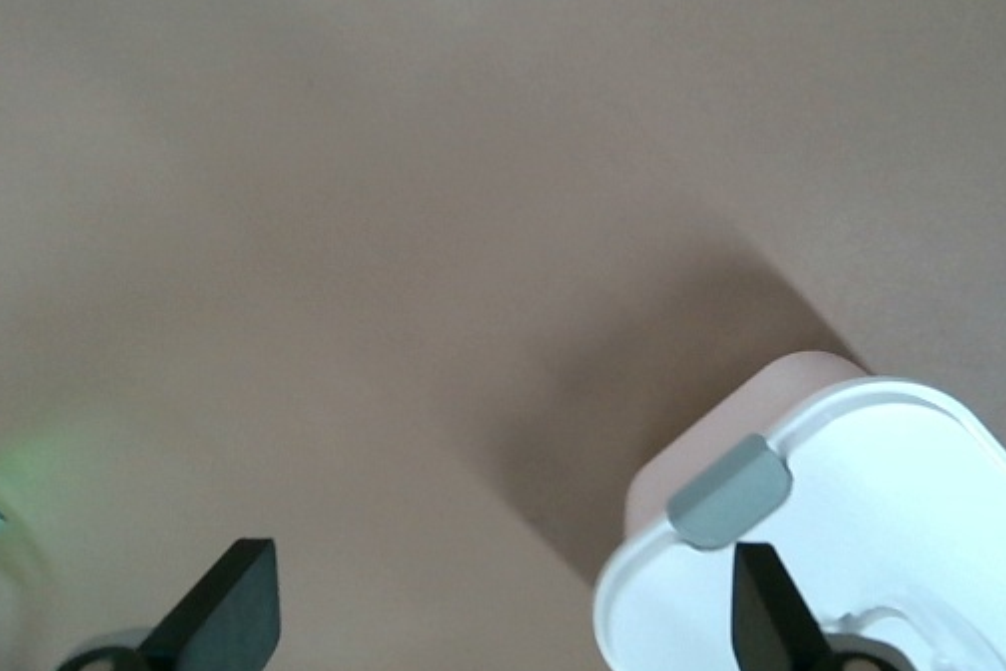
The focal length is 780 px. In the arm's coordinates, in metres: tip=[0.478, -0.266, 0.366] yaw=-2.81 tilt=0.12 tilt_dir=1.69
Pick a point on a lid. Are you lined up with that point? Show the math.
Lid: pixel (917, 542)
Where the gripper would land: (552, 267)
Offset right in the image ≈ 0.191 m
Offset up in the image ≈ -0.121 m
Image right, in the arm's axes = (cos(yaw), sin(yaw)) = (cos(-2.81), sin(-2.81)) = (-0.946, -0.326)
Image up, in the arm's axes = (-sin(yaw), cos(yaw)) = (0.326, -0.946)
Move = offset right × image right + offset up × image up = 0.191 × (-0.946, -0.326) + (-0.121) × (0.326, -0.946) = (-0.220, 0.052) m
New position = tip + move = (0.478, -0.266) + (-0.220, 0.052) = (0.258, -0.214) m
Distance to move = √((-0.220)² + 0.052²) = 0.226 m
Lined up (within 0.02 m)? 0.226 ≥ 0.02, so no
